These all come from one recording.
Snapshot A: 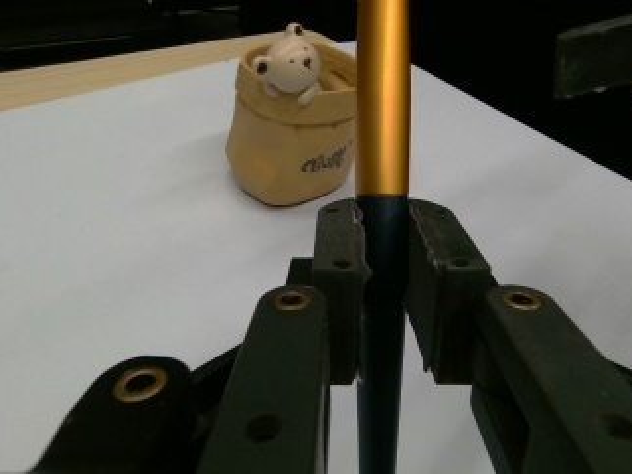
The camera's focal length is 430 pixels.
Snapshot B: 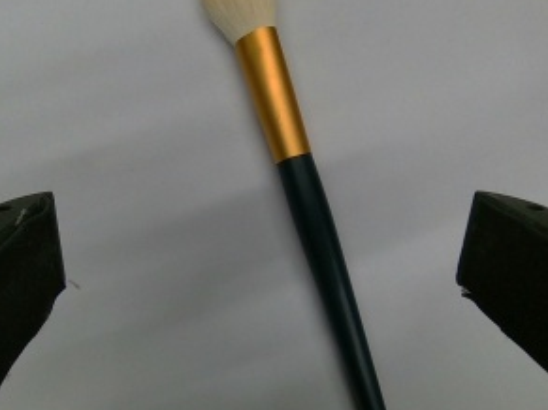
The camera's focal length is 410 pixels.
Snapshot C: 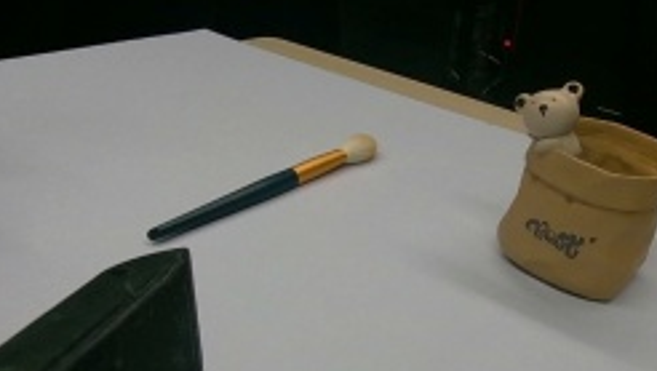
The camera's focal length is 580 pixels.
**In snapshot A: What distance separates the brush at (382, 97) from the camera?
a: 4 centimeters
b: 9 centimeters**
b: 9 centimeters

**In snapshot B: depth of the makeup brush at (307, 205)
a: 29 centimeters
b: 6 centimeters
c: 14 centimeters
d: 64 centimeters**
c: 14 centimeters

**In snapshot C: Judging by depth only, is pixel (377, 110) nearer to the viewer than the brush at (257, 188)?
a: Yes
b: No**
b: No

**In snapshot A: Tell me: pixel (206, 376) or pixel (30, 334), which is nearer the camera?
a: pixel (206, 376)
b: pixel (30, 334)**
a: pixel (206, 376)

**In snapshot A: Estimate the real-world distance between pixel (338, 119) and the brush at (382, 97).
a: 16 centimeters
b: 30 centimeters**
a: 16 centimeters

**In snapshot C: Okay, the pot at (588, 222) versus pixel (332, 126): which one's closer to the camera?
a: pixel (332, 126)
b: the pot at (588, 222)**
b: the pot at (588, 222)

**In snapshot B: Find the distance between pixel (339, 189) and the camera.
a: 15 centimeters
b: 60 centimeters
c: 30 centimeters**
a: 15 centimeters

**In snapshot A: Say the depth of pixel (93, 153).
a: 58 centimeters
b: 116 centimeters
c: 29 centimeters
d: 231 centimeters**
c: 29 centimeters

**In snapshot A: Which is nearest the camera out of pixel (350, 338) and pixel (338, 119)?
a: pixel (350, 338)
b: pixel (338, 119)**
a: pixel (350, 338)

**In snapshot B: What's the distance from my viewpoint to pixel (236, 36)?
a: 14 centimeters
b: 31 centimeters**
a: 14 centimeters

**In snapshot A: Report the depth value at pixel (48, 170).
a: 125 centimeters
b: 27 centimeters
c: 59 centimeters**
b: 27 centimeters

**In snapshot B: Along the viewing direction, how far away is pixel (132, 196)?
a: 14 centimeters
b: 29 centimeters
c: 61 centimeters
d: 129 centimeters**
a: 14 centimeters

